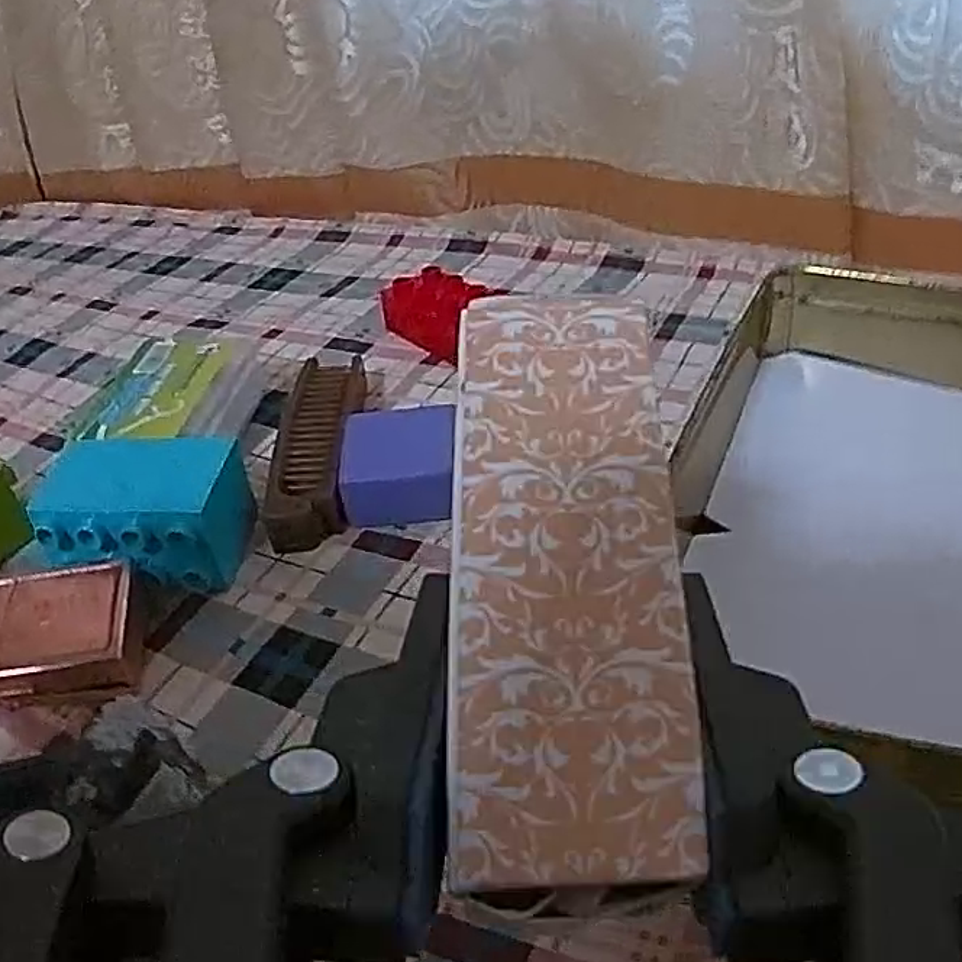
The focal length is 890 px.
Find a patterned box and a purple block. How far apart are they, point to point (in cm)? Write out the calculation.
Patterned box: at (572, 684), depth ≈ 8.6 cm
Purple block: at (396, 474), depth ≈ 26.9 cm
Difference in the image plane ≈ 5.1 cm
Depth difference = 26.9 − 8.6 = 18.3 cm
Straight-line distance = √(difference in the image plane² + depth difference²) = √(5.1² + 18.3²) = 19.0 cm
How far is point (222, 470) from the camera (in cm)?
25.3
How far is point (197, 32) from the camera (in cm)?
49.4
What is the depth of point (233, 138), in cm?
52.1
